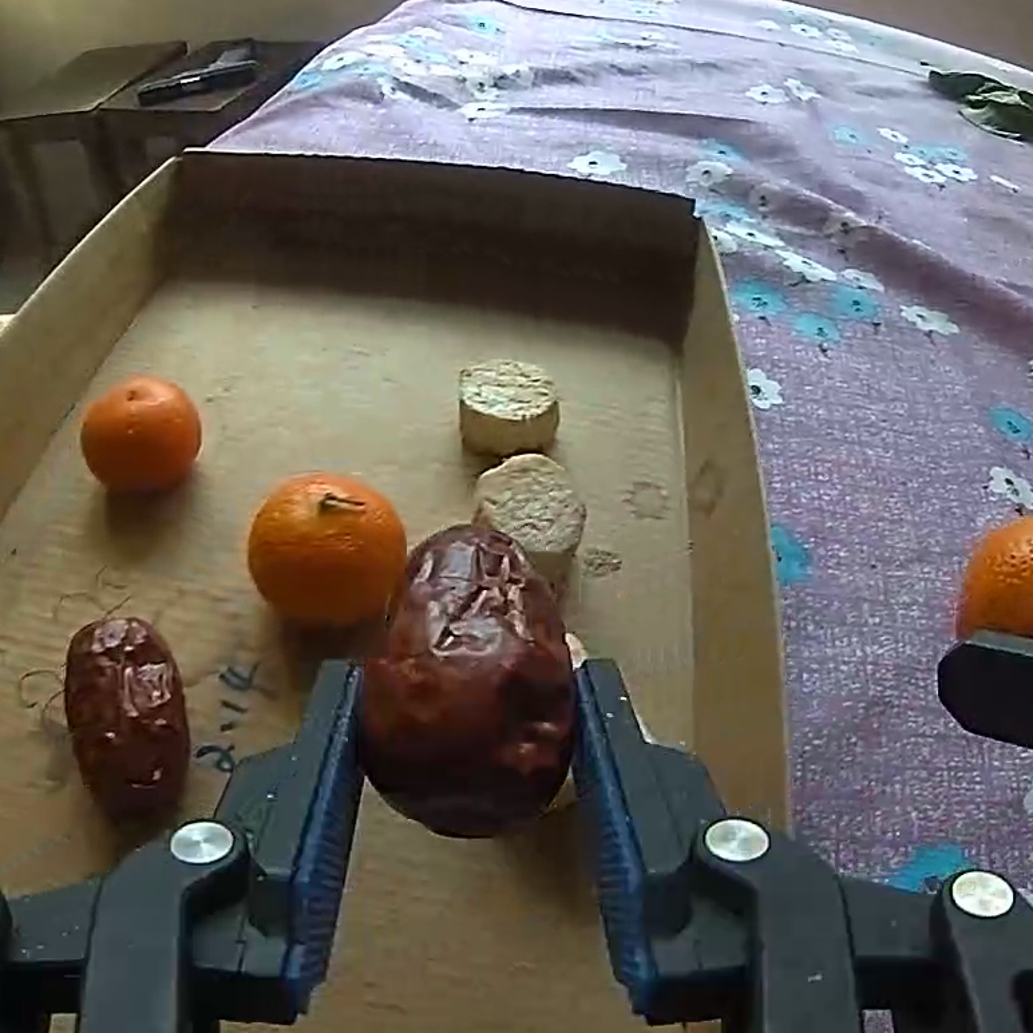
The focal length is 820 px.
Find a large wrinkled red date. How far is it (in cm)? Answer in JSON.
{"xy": [467, 685], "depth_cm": 10.2}
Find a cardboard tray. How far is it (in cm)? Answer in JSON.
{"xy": [719, 423], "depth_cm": 22.5}
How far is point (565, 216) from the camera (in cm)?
29.2
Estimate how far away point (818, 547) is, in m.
0.222
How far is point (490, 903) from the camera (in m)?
0.150
